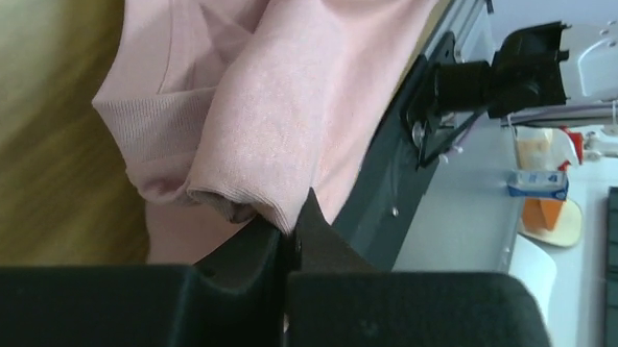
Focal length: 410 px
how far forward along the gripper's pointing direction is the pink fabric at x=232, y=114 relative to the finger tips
0.7 cm

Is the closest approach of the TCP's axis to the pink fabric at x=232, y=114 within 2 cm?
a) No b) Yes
a)

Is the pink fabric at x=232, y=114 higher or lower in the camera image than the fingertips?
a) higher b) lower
a)

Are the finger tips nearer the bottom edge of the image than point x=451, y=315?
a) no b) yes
a)

